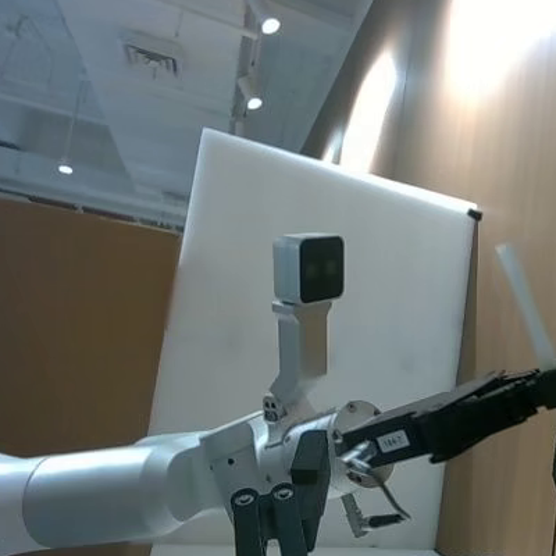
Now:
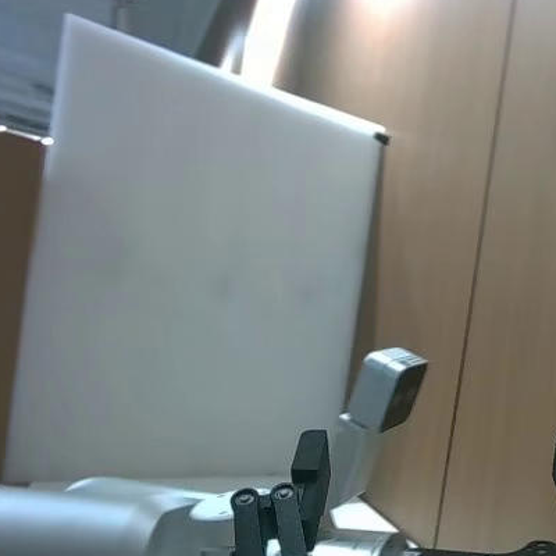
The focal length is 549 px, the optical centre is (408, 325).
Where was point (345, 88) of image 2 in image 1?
[437, 171]
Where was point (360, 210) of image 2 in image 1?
[456, 283]
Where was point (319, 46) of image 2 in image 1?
[412, 136]
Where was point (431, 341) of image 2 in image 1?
hidden
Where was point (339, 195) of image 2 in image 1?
[435, 269]
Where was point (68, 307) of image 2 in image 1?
[192, 379]
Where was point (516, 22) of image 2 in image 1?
out of view
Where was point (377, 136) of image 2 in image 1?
[470, 213]
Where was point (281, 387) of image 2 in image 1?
hidden
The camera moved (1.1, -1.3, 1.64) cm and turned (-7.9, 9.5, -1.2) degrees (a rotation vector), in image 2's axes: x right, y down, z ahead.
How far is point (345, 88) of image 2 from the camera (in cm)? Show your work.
Match in image 1: (437, 171)
Lens distortion: small
With the camera's turn undone = (437, 171) rotated by (7.9, -9.5, 1.2) degrees = (349, 84)
Disparity in x = 349 - 345 = 4 px, too small to triangulate
Estimated depth: about 133.8 cm
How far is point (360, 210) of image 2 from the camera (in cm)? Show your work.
Match in image 1: (456, 283)
Lens distortion: small
With the camera's turn undone = (456, 283) rotated by (7.9, -9.5, 1.2) degrees = (366, 206)
Disparity in x = 366 - 360 = 6 px, too small to triangulate
Estimated depth: about 108.6 cm
